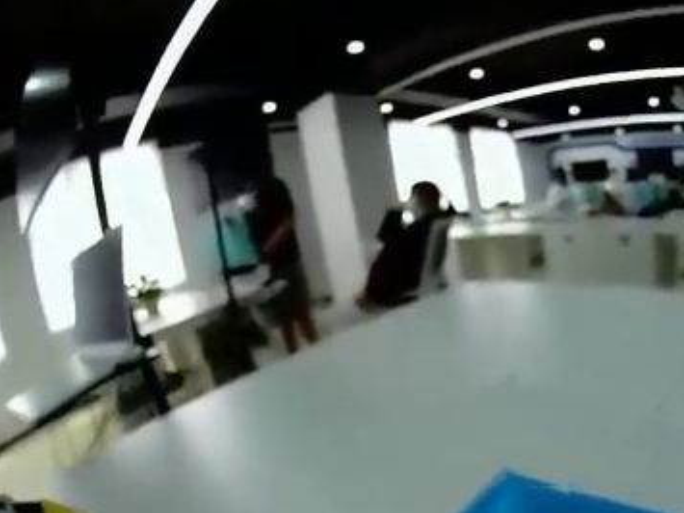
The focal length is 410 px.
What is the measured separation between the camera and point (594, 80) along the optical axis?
374.2 centimetres

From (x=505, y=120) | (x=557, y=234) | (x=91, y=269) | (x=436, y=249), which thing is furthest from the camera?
(x=505, y=120)

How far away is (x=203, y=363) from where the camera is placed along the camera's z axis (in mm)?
2620

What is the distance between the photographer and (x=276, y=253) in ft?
7.90

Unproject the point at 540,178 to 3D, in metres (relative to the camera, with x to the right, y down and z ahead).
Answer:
(2.812, -1.279, 5.429)

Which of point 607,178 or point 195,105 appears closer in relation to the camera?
point 195,105

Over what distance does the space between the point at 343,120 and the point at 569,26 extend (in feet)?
7.46

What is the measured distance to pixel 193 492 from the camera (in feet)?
1.28

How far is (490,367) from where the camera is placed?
1.802 ft

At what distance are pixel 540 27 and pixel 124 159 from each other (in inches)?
159.95

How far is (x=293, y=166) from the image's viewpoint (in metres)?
4.68

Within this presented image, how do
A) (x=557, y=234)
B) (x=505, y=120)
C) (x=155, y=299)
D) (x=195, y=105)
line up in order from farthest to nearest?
(x=505, y=120), (x=195, y=105), (x=155, y=299), (x=557, y=234)

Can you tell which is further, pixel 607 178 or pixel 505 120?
pixel 505 120

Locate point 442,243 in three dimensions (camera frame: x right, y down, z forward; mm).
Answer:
(473, -67, 1911)

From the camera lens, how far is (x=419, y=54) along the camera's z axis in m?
3.55

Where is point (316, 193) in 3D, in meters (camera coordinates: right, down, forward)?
(-0.269, -0.653, 4.193)

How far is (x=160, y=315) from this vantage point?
2317 millimetres

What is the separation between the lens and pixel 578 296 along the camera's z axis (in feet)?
2.65

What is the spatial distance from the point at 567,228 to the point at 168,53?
2898 mm

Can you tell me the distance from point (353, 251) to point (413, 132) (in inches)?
86.60

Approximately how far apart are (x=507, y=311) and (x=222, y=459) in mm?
627

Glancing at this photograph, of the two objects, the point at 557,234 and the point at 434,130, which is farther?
the point at 434,130

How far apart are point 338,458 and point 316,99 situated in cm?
392.4
